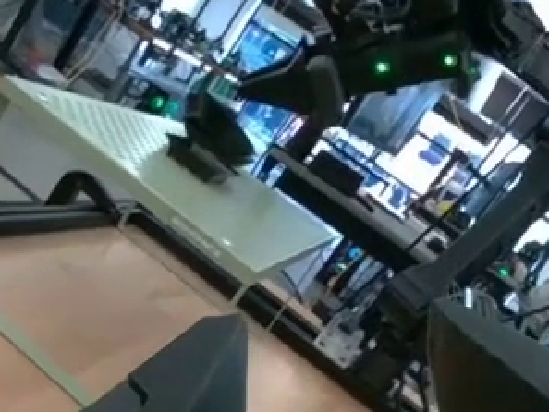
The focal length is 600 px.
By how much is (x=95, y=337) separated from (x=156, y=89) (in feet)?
14.79

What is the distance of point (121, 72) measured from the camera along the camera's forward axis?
477.2 cm

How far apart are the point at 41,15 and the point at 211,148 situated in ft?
14.47

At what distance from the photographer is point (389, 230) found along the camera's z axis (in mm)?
1145

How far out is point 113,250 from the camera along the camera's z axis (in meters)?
0.67

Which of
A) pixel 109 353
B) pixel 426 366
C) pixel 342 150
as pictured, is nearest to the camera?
pixel 109 353

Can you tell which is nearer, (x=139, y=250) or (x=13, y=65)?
(x=139, y=250)

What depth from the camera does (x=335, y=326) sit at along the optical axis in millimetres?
838

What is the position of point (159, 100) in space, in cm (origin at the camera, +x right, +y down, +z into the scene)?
(-92.0, -84.4, 482.0)

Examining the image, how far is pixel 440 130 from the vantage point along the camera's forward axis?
3686 millimetres

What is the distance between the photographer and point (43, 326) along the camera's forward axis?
1.519ft

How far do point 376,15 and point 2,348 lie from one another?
1.297 ft

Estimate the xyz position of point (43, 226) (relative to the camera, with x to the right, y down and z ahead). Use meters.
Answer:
(-0.232, 0.020, 0.600)

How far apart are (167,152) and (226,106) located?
0.07 metres

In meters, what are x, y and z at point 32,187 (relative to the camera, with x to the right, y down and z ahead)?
(-1.197, -0.091, 2.956)

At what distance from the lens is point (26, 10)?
4298mm

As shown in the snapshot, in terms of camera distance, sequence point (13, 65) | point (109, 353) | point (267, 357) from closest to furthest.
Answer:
1. point (109, 353)
2. point (267, 357)
3. point (13, 65)

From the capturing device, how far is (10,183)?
9.325 feet

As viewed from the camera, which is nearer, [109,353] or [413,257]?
[109,353]

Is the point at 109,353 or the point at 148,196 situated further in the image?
the point at 109,353

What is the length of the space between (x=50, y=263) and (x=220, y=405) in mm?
518

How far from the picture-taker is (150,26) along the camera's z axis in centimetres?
466.4

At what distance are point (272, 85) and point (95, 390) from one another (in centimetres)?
29.7
